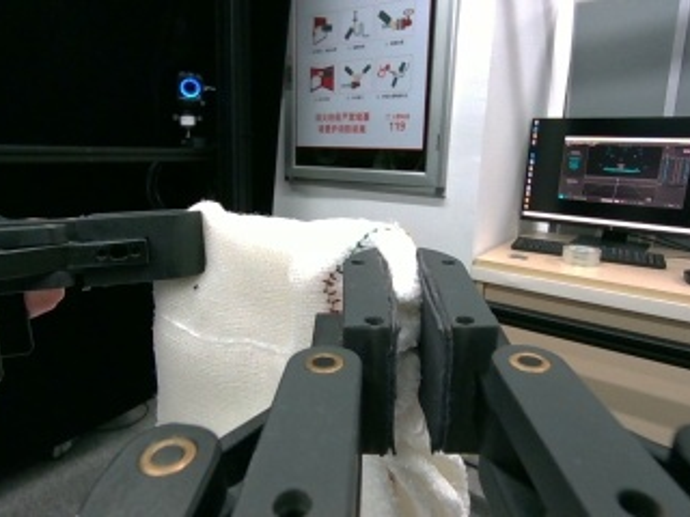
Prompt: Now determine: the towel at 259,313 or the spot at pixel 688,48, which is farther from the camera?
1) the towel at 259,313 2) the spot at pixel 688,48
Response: 2) the spot at pixel 688,48

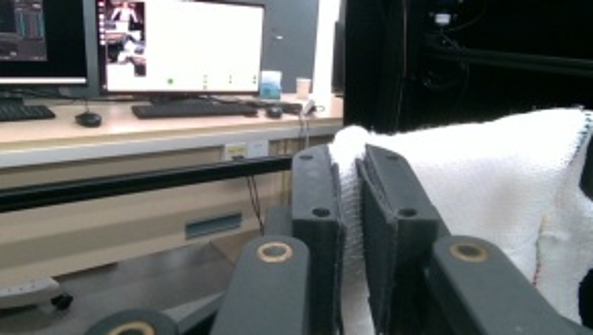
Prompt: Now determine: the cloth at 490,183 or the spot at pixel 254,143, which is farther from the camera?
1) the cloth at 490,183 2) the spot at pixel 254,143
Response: 2) the spot at pixel 254,143

